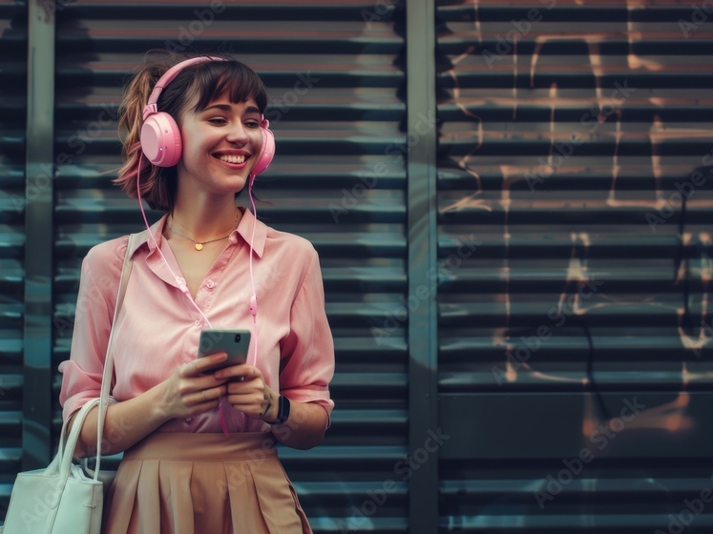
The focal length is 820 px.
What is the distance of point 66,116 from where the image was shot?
14.4 feet

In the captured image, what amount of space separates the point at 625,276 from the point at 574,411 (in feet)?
2.60

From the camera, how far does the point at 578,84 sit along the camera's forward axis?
182 inches

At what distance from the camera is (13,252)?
4.33 metres

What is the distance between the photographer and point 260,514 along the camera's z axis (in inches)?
87.6

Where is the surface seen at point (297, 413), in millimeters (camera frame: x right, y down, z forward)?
(-163, 403, 2262)

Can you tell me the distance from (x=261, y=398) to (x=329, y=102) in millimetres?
2731

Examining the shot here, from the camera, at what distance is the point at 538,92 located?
4.60 m

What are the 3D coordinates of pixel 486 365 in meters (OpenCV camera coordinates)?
(0.70, 0.53, 4.49)

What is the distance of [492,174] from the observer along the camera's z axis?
4540 mm

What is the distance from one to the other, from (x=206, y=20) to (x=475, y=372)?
2409mm

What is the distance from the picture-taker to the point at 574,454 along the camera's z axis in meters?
4.44

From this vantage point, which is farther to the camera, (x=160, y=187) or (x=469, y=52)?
(x=469, y=52)

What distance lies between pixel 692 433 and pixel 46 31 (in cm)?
406

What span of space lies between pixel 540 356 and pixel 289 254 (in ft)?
8.04

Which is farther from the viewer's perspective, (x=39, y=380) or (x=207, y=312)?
(x=39, y=380)

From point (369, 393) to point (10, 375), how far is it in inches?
75.0

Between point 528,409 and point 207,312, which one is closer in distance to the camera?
point 207,312

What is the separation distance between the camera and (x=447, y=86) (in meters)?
4.57

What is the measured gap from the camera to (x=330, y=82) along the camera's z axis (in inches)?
178

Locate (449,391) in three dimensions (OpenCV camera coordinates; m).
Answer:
(0.50, 0.67, 4.45)
